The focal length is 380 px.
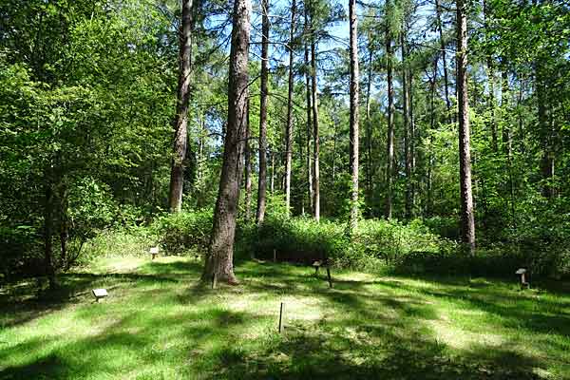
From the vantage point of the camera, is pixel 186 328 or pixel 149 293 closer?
pixel 186 328

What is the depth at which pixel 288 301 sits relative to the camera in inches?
295

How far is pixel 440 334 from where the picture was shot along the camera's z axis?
5770mm

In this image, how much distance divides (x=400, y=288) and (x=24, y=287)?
8.82 meters

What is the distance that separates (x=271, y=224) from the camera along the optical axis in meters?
14.0

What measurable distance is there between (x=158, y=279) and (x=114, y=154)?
3.13m

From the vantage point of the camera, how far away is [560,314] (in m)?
6.84

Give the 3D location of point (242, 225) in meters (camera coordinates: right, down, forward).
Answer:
(-1.70, 1.44, 15.20)

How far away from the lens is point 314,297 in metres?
7.82

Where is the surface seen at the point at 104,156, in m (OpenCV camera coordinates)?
(-3.91, -0.73, 8.19)

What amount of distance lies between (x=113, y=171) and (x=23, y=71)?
3.32m

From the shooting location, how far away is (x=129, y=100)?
8.96m

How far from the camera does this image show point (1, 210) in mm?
6871

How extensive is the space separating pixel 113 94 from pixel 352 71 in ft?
27.6

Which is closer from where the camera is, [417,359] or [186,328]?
[417,359]

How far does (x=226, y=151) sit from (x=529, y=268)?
27.5ft

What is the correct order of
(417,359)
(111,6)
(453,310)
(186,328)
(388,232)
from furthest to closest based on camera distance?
(388,232) → (111,6) → (453,310) → (186,328) → (417,359)

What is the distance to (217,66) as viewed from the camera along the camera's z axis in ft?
36.4

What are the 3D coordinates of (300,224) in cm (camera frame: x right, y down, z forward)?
(59, 130, 1411)

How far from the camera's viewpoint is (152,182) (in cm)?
2181

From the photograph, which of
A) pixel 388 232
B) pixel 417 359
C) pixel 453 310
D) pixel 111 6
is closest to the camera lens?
pixel 417 359

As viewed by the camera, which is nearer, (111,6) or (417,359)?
(417,359)

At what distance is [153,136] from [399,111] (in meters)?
28.7
